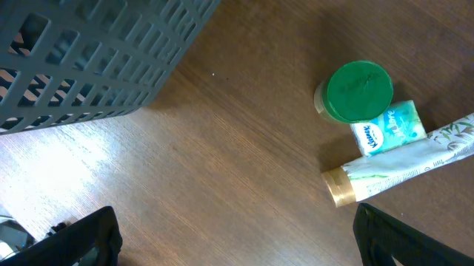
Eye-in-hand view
How far does the arm still need to advance before the fingertips are even with the teal pouch at pixel (x=394, y=129) in cm? Number only.
19.9

How far ahead of the fingertips is the green-lidded jar at pixel (x=352, y=96), measured along the gripper's pointing direction in cm? Number only.
17.3

If the end effector travels 6 centimeters straight along where it's pointed, does it stop short of the grey basket at pixel (x=92, y=51)?
yep

